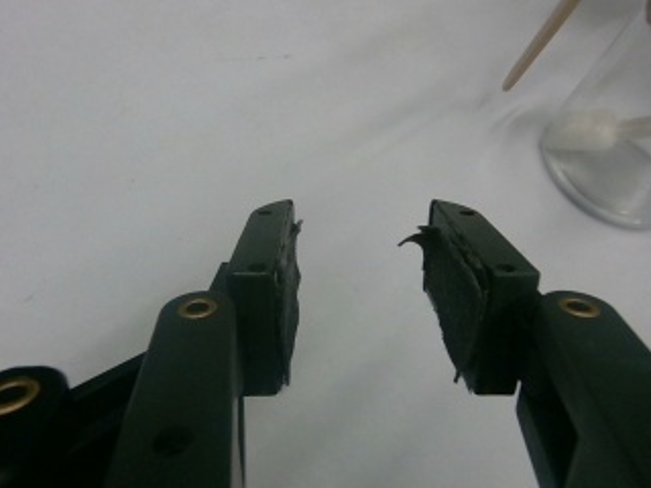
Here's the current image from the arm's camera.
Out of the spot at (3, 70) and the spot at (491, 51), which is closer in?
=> the spot at (3, 70)
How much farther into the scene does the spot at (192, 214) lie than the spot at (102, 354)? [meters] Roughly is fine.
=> about 0.03 metres
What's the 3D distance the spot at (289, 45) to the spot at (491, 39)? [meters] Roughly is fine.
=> about 0.13 metres
